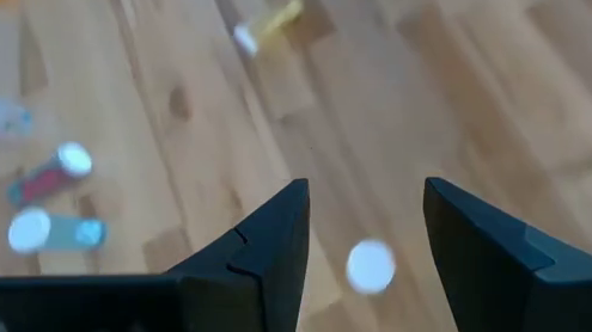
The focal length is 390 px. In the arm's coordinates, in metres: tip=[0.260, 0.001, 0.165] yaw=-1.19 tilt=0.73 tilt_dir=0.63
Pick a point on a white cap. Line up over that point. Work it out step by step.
White cap: at (32, 223)
Spot straight below the gripper: (405, 236)
Offset right in the picture ≈ -0.248 m
Offset up in the picture ≈ 0.005 m
Picture right, in the arm's axes = (cos(yaw), sin(yaw)) = (cos(-1.19), sin(-1.19)) = (0.372, -0.928)
Picture up, in the arm's axes = (-sin(yaw), cos(yaw)) = (0.928, 0.372)
Move = offset right × picture right + offset up × picture up = -0.248 × (0.372, -0.928) + 0.005 × (0.928, 0.372) = (-0.088, 0.232) m
Target = tip + move = (0.260, 0.001) + (-0.088, 0.232) = (0.172, 0.233) m
Distance to move = √((-0.088)² + 0.232²) = 0.248 m
Already lined up (within 0.02 m)? 0.248 ≥ 0.02, so no
